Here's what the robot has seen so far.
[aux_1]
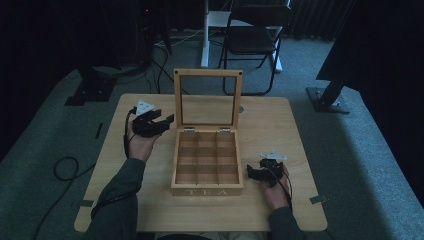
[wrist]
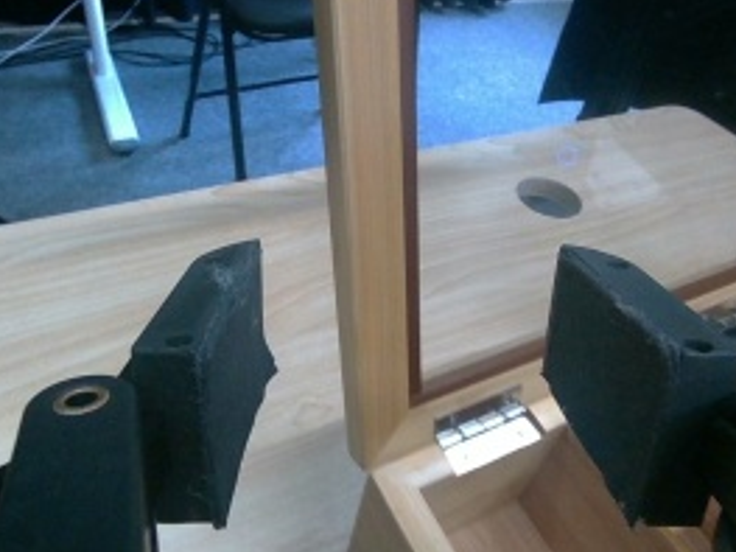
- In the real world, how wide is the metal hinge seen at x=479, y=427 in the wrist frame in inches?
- 0.7 inches
